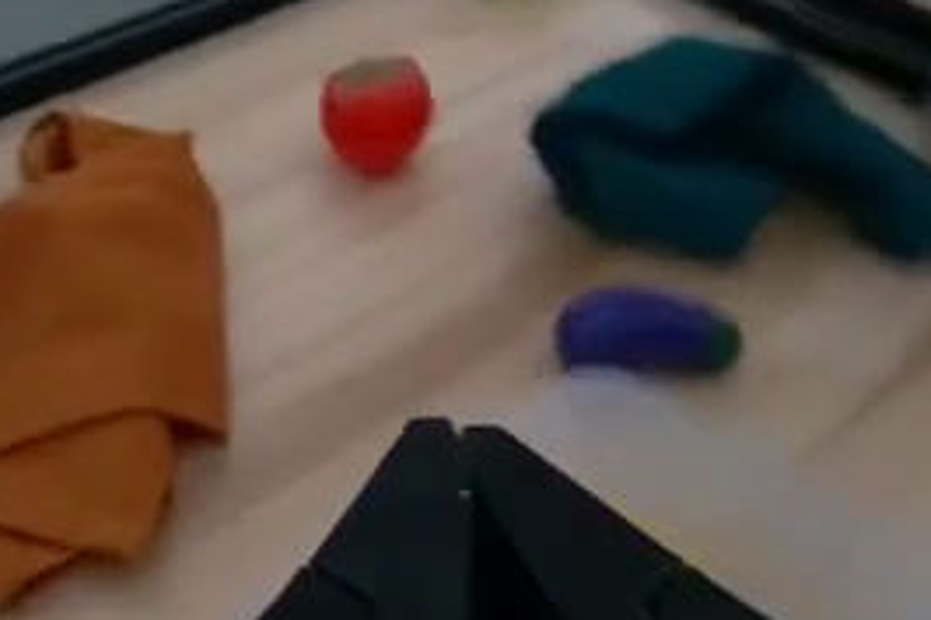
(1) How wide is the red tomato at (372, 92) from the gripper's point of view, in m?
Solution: 0.051 m.
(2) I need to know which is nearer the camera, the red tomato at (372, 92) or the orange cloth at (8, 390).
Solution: The orange cloth.
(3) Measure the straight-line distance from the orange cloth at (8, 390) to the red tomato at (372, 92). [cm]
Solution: 21.7 cm.
